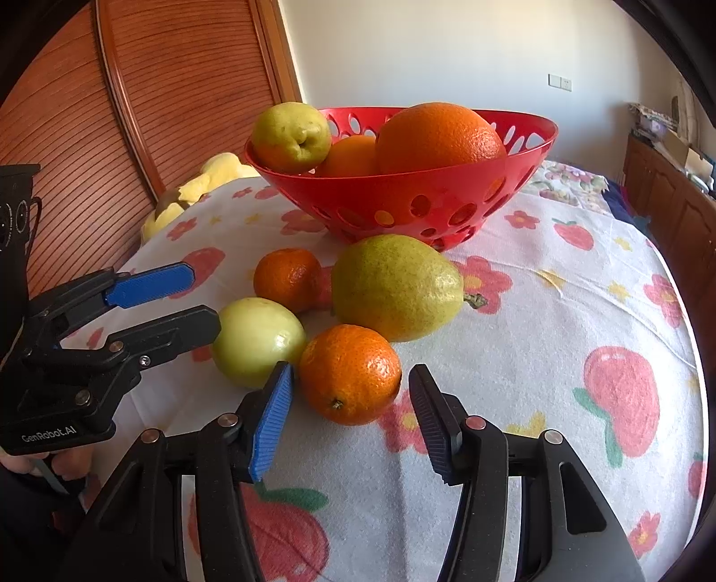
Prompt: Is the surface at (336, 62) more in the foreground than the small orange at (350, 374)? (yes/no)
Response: no

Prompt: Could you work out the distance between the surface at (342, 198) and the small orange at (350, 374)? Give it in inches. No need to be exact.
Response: roughly 3 in

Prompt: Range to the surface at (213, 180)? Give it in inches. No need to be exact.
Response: I'd say 24 in.

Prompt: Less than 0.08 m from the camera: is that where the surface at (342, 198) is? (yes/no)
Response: no

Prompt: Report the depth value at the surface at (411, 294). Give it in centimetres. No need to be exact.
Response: Maybe 12 cm.

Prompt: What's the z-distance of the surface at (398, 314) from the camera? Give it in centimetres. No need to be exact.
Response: Roughly 12 cm.

